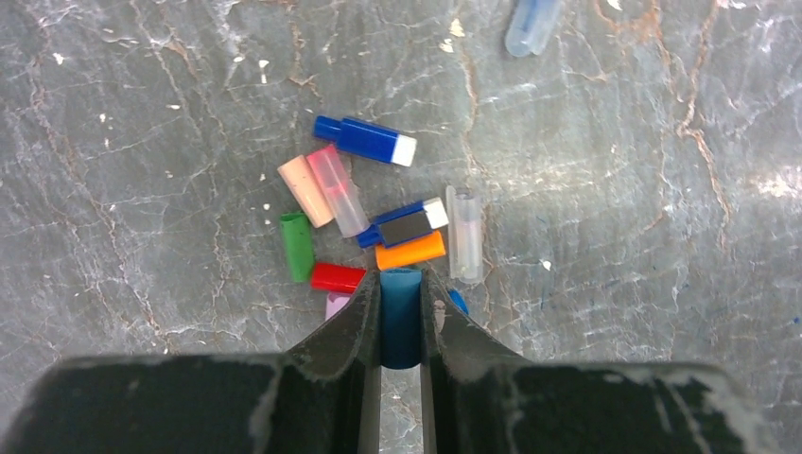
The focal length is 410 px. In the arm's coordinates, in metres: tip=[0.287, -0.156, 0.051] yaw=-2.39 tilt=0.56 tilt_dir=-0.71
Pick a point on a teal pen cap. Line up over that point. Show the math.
Teal pen cap: pixel (401, 322)
Where the gripper would land: (407, 246)
Error right in the image ≈ 0.001 m
Error up in the image ≈ -0.001 m
Image right, in the arm's axes = (cos(yaw), sin(yaw)) = (cos(-2.39), sin(-2.39)) = (-0.731, -0.683)
Image up, in the arm's axes = (-sin(yaw), cos(yaw)) = (0.683, -0.731)
Move = error right × image right + error up × image up = 0.001 × (-0.731, -0.683) + (-0.001) × (0.683, -0.731) = (-0.001, 0.000) m
Target = tip + move = (0.287, -0.156) + (-0.001, 0.000) = (0.286, -0.156) m
Distance to move = √((-0.001)² + 0.000²) = 0.001 m
Lined up already (within 0.02 m)? 0.001 < 0.02, so yes
